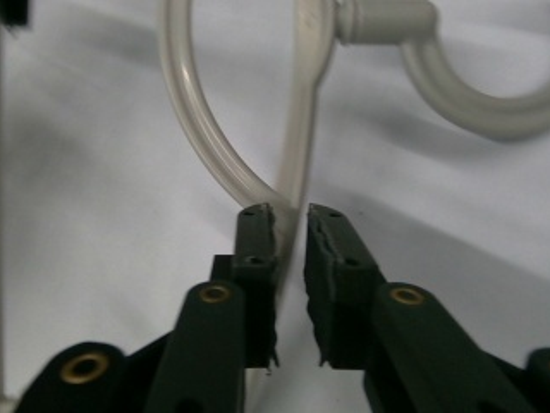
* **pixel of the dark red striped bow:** Not in the image
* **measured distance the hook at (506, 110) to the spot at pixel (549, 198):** 3.0 cm
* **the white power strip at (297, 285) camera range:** No white power strip in view
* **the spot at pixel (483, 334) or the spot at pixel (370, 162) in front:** The spot at pixel (483, 334)
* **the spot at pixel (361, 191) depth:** 13.5 cm
